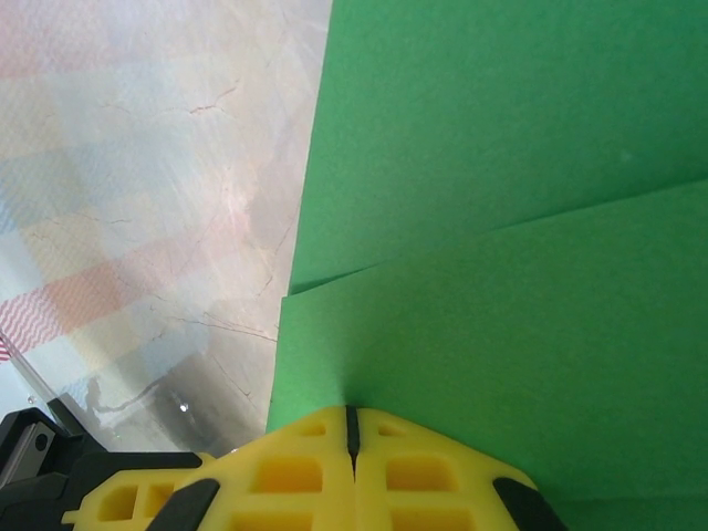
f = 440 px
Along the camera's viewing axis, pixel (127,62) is 95mm out.
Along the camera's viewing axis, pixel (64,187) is 156mm out.
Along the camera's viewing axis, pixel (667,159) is 41mm out.
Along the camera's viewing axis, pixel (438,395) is 73mm out.
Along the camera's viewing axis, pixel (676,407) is 49mm out.
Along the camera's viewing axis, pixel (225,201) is 93mm out.
